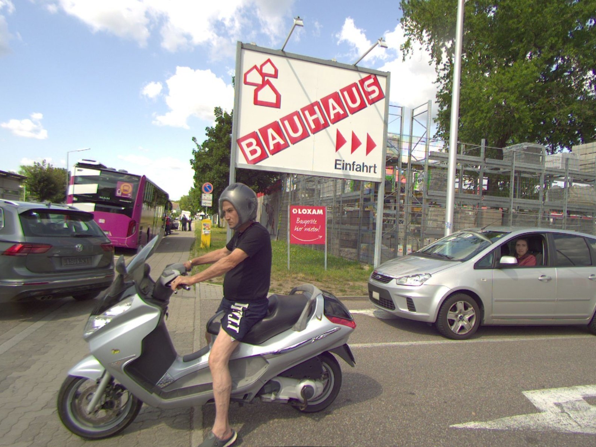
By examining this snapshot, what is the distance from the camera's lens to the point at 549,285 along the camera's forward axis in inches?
209

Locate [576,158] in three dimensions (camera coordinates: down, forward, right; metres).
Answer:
(-2.63, 15.16, 11.63)

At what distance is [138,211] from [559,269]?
1355 cm

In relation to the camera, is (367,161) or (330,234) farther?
(330,234)

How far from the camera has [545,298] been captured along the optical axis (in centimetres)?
524

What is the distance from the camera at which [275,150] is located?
9.27 metres

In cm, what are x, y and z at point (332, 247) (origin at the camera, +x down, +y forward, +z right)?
(91, 1438, 138)

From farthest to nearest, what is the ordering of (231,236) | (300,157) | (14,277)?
1. (300,157)
2. (14,277)
3. (231,236)

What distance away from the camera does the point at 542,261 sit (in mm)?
5533

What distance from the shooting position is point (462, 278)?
500 cm

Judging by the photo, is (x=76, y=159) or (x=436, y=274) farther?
(x=76, y=159)

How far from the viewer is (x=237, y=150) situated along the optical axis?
9060mm

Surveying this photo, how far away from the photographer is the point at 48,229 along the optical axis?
5.47m

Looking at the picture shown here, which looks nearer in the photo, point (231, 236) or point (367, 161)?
point (231, 236)

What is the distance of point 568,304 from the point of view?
5349 mm

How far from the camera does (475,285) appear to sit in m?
5.00

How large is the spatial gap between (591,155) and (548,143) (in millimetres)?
6955

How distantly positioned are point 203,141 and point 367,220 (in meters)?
15.3

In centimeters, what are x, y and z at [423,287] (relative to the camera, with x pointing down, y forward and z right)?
(83, 498, 171)

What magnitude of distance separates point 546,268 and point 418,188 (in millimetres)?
7887

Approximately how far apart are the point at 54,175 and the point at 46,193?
2.18m

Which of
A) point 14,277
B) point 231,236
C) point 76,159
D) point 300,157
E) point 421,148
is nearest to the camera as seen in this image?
point 231,236

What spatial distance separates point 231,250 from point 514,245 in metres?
5.28
